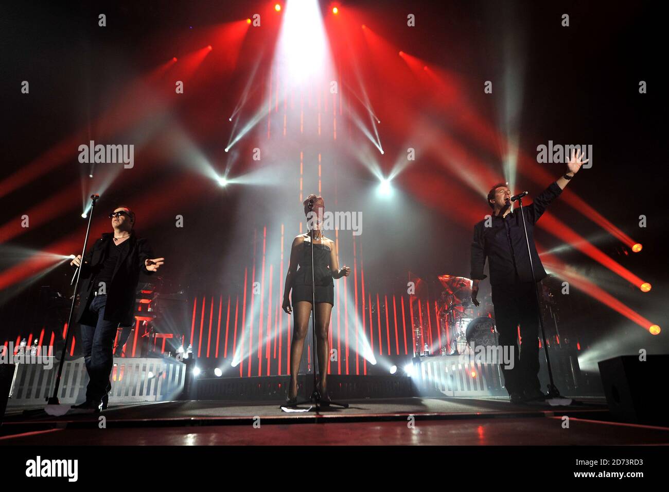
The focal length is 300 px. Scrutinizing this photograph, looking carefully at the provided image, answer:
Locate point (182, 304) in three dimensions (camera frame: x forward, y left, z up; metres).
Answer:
(7.80, 3.92, -1.52)

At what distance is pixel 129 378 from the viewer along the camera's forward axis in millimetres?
4352

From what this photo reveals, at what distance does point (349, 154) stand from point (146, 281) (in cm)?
649

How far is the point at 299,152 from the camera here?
960cm

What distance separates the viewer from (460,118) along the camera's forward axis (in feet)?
21.9

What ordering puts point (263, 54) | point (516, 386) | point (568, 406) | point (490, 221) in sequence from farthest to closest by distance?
point (263, 54)
point (490, 221)
point (516, 386)
point (568, 406)

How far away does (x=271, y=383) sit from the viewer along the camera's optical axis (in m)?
5.05

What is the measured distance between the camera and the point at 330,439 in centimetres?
112

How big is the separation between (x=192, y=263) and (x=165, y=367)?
3.90 metres

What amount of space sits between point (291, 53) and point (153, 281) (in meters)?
7.36

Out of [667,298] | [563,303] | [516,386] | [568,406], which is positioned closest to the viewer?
[568,406]

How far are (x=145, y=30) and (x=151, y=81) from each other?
88 cm

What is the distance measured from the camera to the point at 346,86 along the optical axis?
891 centimetres

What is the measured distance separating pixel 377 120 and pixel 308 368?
6.60 metres

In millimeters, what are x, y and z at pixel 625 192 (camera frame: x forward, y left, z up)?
(5031, -4849, 885)

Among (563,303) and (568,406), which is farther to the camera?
(563,303)

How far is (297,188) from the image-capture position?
940 centimetres

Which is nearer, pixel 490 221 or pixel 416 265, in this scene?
pixel 490 221

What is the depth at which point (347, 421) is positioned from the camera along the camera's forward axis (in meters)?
1.73

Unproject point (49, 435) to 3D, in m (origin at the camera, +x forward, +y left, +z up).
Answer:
(1.47, 1.39, -0.92)

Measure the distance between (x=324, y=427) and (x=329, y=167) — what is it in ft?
28.5

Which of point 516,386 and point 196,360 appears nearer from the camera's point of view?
point 516,386

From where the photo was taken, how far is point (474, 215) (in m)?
7.16
